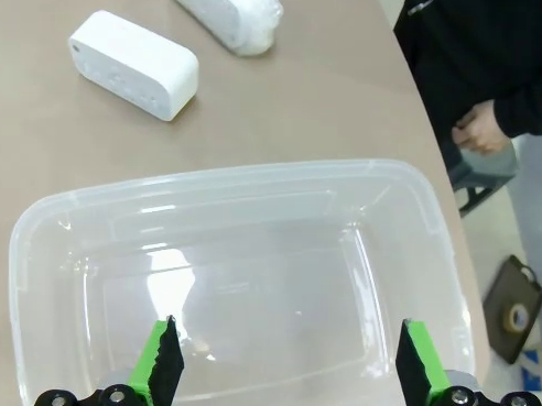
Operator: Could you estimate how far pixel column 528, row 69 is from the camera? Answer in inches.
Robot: About 19.8 inches
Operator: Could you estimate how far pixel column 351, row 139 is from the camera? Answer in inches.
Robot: About 17.2 inches
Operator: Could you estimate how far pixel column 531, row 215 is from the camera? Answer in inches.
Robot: About 63.0 inches
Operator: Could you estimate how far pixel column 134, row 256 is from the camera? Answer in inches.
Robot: About 13.7 inches
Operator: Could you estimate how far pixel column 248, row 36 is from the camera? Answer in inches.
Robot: About 16.2 inches
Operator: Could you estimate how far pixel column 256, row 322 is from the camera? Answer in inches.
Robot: About 13.8 inches
